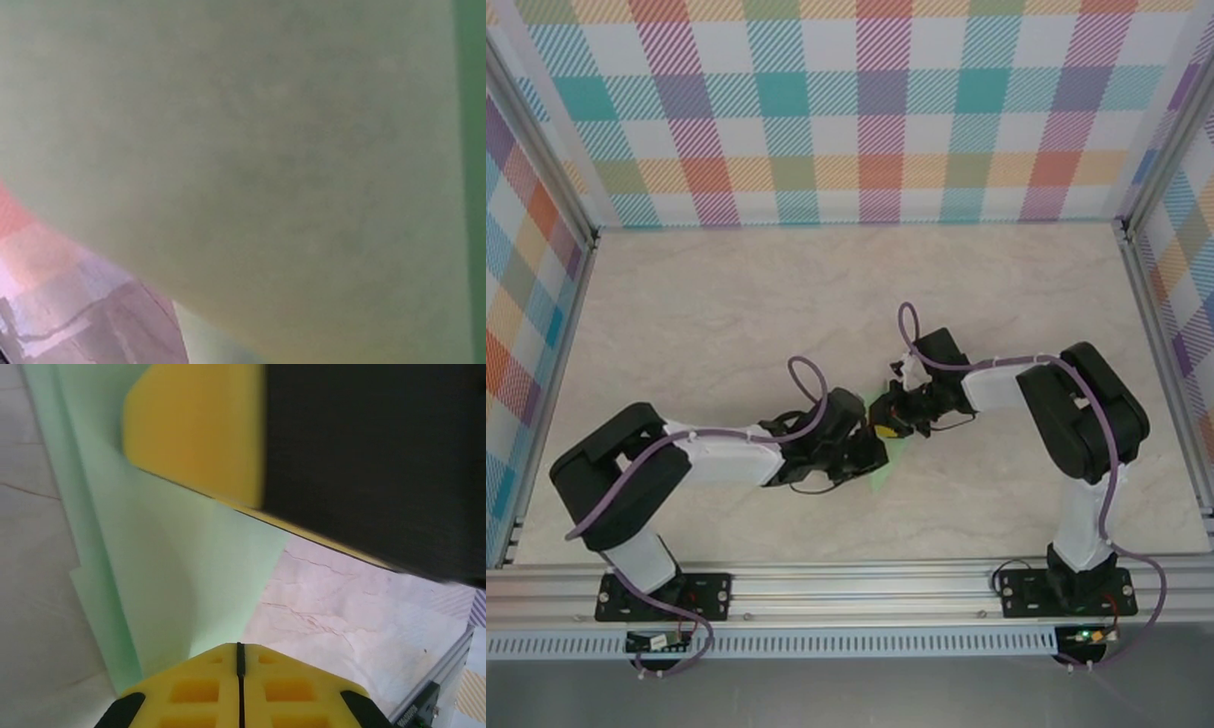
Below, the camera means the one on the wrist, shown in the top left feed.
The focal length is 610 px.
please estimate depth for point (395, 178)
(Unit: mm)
64 mm
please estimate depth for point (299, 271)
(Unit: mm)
79 mm
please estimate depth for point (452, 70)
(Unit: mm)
55 mm
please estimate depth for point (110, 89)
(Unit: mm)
97 mm
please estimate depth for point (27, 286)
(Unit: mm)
248 mm
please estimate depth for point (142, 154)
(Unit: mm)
97 mm
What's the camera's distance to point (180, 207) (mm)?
94 mm
